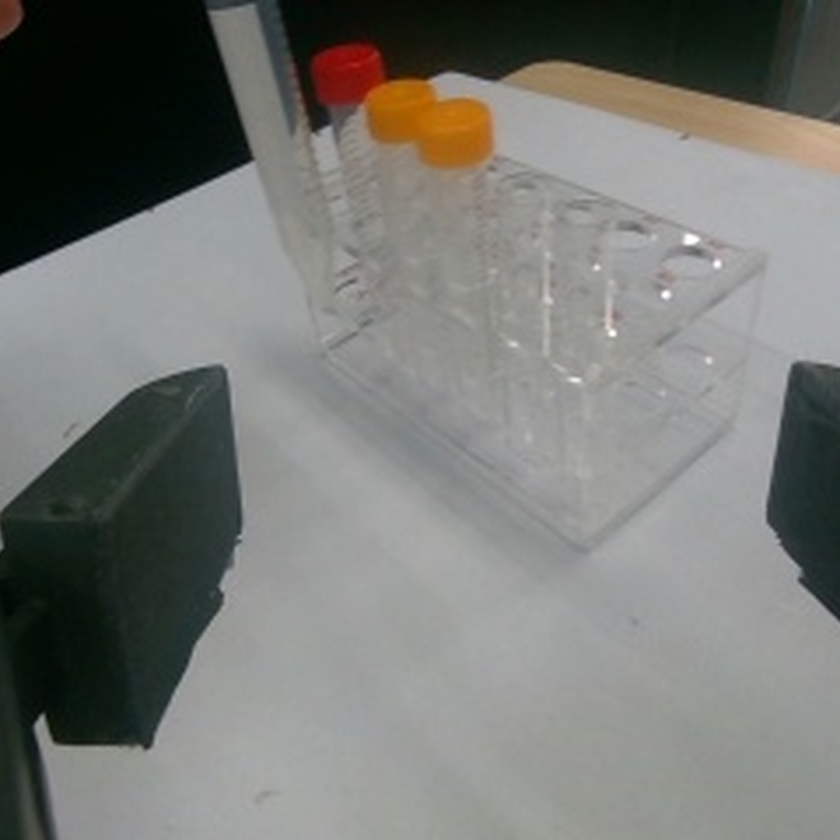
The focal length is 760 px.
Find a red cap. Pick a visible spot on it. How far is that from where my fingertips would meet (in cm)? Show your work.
Where the fingertips would meet: at (511, 463), depth ≈ 11.2 cm
Red cap: at (344, 64), depth ≈ 22.3 cm
Ahead = object depth - fingertip depth = 22.3 - 11.2 = 11.1 cm
Right of the fingertips ≈ -4.0 cm
Down from the fingertips ≈ -11.1 cm
Total distance = √(ahead² + right² + down²) = √(11.1² + (-4.0)² + (-11.1)²) = 16.2 cm
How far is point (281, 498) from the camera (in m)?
0.27
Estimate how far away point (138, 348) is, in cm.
34.8
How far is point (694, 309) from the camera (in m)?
0.21
